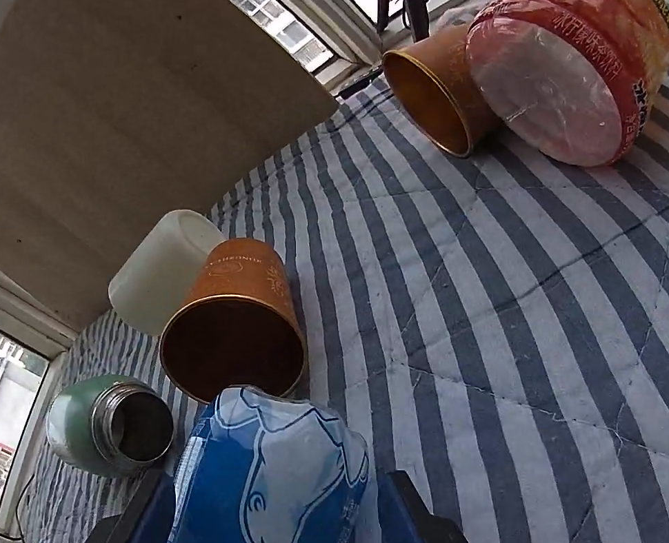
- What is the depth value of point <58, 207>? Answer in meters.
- About 0.501 meters from the camera.
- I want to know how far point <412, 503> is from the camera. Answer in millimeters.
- Point <412, 503> sits about 92 millimeters away.
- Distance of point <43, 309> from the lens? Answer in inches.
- Looks like 26.7 inches.
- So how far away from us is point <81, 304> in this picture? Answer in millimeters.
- The depth is 594 millimeters.
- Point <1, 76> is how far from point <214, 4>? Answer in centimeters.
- That's roughly 29.2 centimeters.
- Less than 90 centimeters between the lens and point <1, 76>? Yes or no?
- Yes.
